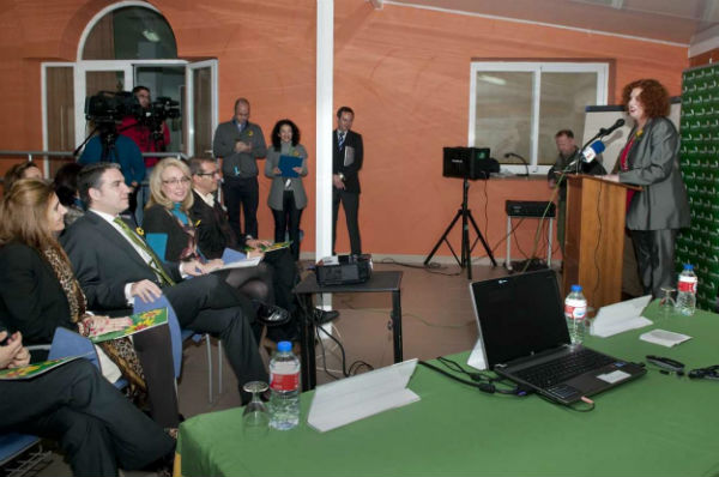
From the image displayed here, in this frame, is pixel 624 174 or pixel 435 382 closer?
pixel 435 382

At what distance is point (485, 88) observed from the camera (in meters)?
7.04

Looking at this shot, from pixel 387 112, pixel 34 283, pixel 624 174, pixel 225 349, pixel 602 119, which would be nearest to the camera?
pixel 34 283

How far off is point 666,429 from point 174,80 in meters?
7.43

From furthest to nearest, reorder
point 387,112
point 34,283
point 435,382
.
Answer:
point 387,112 > point 34,283 > point 435,382

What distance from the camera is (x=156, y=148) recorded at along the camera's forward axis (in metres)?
6.60

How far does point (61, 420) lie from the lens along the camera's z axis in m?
1.89

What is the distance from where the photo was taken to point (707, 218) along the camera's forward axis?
4254 millimetres

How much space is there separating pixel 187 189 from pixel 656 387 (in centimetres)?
262

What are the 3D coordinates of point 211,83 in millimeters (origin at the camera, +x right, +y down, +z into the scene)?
(-1740, -1824, 7324)

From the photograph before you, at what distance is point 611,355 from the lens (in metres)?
1.91

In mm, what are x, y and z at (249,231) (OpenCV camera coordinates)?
(-1196, -72, 6797)

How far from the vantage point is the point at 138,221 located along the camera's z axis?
6.10 m

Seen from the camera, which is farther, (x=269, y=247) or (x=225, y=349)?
(x=269, y=247)

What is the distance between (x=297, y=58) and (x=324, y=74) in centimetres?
308

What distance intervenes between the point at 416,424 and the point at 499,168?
538cm

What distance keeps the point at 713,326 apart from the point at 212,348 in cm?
288

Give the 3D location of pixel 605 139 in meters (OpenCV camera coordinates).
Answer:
(2.32, -0.93, 5.88)

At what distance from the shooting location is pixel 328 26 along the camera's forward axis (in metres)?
4.11

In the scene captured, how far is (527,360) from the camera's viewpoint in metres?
1.80

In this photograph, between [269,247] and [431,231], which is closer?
[269,247]

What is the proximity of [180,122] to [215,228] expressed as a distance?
4.39 meters

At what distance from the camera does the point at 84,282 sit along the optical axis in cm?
262
